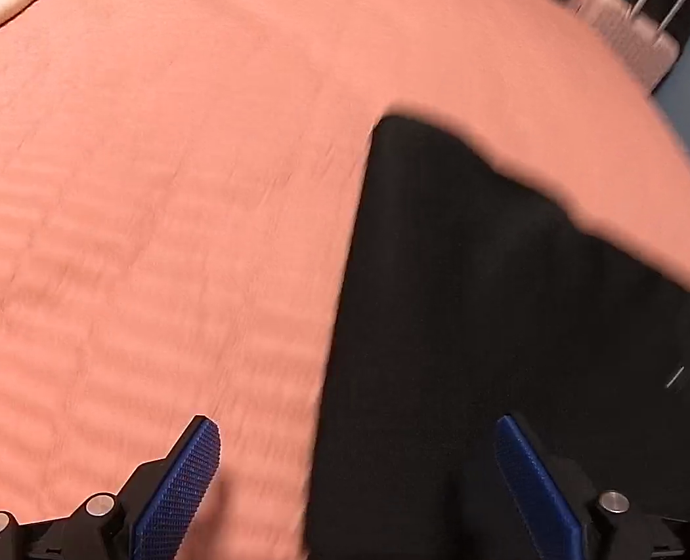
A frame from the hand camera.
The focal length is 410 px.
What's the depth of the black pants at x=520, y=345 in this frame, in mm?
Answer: 191 millimetres
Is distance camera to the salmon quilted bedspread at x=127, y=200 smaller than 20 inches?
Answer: Yes
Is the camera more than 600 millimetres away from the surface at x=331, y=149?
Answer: No
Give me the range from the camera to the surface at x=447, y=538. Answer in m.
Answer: 0.138 metres
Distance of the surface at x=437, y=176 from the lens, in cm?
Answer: 22.5 centimetres
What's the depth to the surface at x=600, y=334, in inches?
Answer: 8.3 inches
